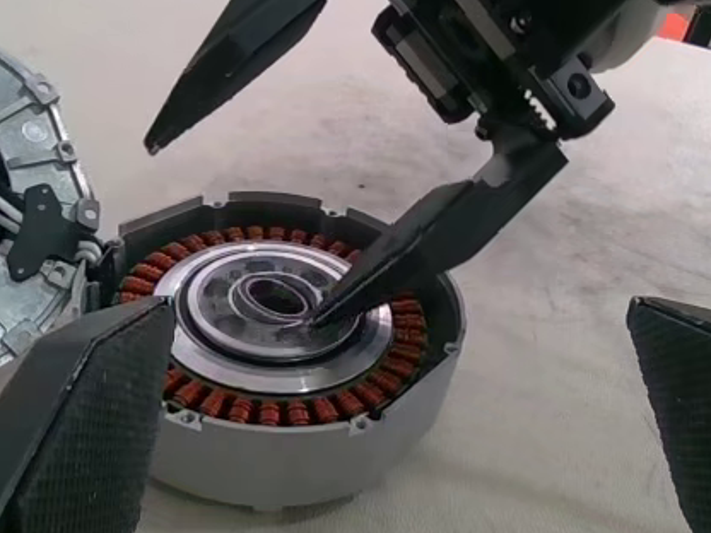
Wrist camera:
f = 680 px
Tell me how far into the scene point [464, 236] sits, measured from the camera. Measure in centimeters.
13.2 cm

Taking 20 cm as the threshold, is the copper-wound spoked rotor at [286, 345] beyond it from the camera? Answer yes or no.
no

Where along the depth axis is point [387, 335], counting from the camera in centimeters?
13.8 cm

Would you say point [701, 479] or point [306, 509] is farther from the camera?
point [306, 509]

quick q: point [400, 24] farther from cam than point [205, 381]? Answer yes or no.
yes

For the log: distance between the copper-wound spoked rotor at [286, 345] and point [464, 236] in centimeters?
4.0 cm

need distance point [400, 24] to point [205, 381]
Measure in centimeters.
8.4 cm

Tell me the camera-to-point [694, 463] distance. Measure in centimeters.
8.0 cm

